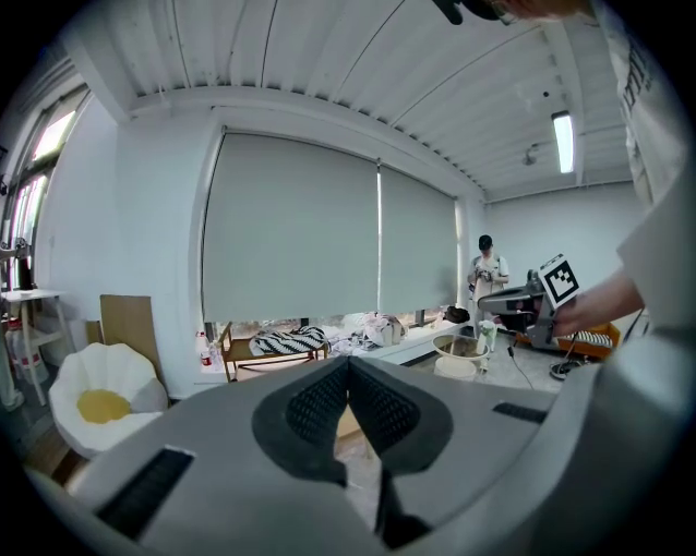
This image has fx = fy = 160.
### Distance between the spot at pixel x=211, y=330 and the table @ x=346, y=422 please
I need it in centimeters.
~137 cm

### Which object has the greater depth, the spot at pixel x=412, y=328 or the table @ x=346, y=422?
The spot at pixel x=412, y=328 is deeper.

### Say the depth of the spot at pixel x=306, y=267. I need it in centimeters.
It's about 148 cm away.

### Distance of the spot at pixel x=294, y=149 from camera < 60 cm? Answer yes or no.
No.

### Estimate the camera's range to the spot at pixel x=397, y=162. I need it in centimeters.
It's about 181 cm away.

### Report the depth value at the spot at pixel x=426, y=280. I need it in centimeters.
Around 219 cm.

